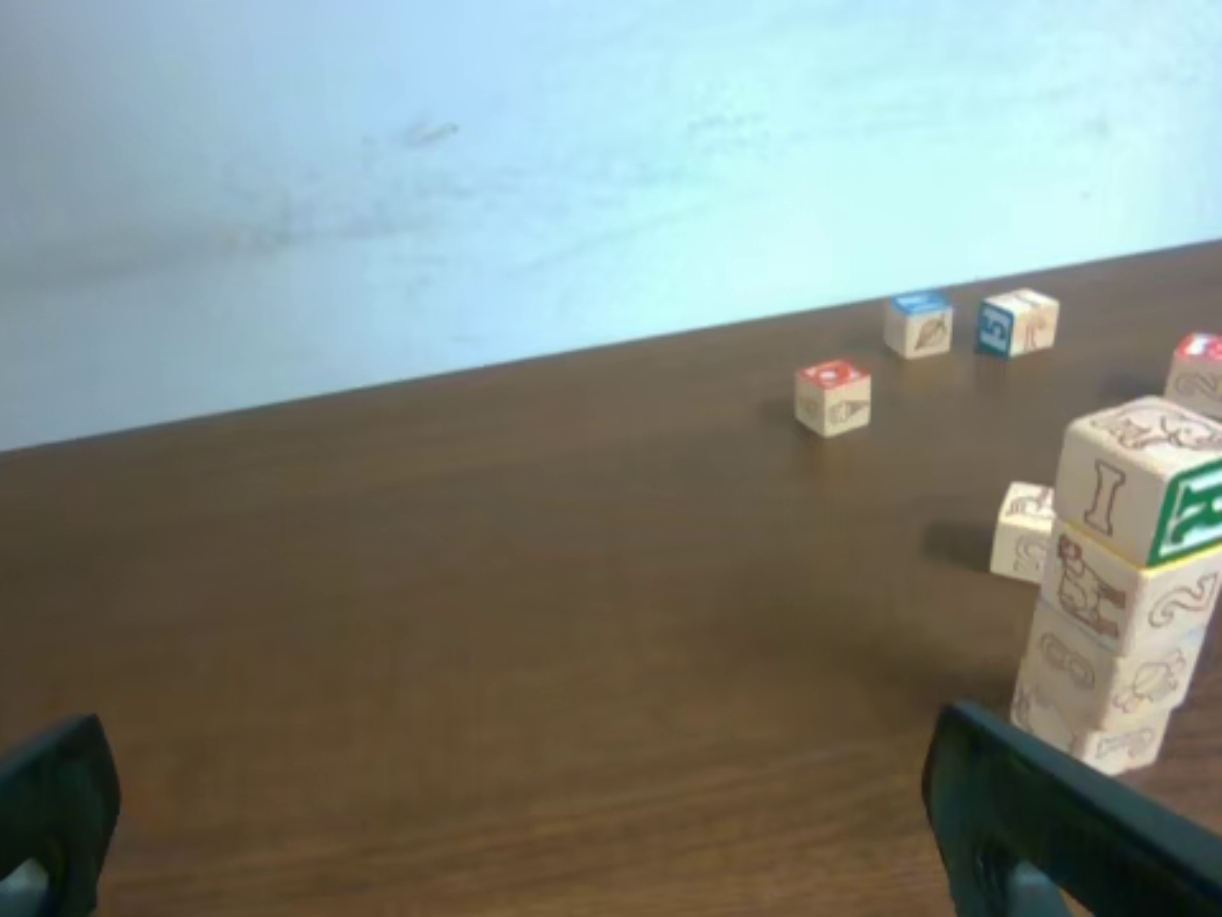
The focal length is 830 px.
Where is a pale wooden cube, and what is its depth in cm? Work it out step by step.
Pixel: (833, 383)
Edges: (795, 398), (869, 398)
Size in the image = 869 - 795 = 74 px
True size ~ 3.9 cm
Depth = focal length * true size / size in the image = 830 * 3.9 / 74 = 43.7 cm
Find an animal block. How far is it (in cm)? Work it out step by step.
Pixel: (1019, 314)
Edges: (1018, 291), (1018, 355)
Size in the image = 355 - 291 = 64 px
True size ~ 3.9 cm
Depth = focal length * true size / size in the image = 830 * 3.9 / 64 = 50.6 cm
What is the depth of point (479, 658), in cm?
35.8
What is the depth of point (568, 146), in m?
0.548
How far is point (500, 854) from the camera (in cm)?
27.5
